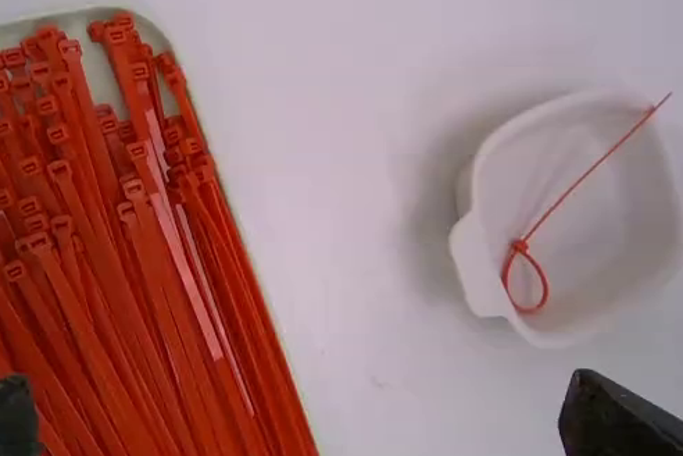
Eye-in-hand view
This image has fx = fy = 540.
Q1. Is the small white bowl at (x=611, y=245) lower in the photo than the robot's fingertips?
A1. No.

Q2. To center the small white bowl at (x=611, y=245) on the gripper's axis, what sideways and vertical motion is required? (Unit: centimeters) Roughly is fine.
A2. Move 24 cm right and 13 cm down.

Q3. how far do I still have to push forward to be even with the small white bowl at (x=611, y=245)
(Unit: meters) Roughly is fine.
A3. Roughly 0.28 m.

